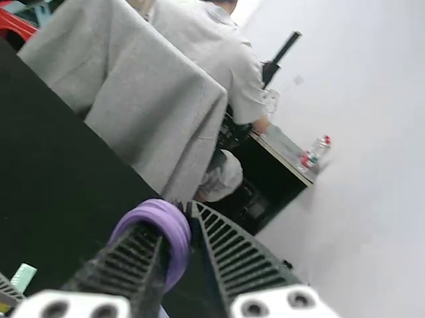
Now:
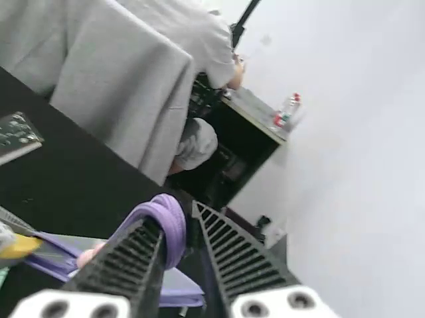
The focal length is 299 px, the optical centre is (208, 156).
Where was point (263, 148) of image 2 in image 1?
[288, 188]
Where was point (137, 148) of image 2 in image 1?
[161, 174]
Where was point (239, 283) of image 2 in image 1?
on the gripper
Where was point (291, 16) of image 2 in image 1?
[327, 60]
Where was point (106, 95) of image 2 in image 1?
[137, 119]
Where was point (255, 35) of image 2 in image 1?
[288, 74]
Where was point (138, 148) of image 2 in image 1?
[161, 175]
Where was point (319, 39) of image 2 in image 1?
[354, 84]
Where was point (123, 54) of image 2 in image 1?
[159, 81]
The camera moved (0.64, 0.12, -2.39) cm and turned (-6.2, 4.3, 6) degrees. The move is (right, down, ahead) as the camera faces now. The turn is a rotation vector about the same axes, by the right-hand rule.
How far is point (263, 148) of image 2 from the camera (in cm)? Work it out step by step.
Same point in image 1: (288, 188)
Lens distortion: small
Without the rotation = (288, 188) rotated by (6.2, -4.3, -6) degrees = (265, 148)
Disparity in x = 265 − 263 = 2 px, too small to triangulate
Depth ≈ 154.0 cm
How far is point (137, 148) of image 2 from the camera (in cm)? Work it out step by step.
Same point in image 1: (161, 174)
Lens distortion: small
Without the rotation = (161, 174) rotated by (6.2, -4.3, -6) degrees = (138, 148)
Disparity in x = 138 − 137 = 1 px, too small to triangulate
Depth ≈ 72.8 cm
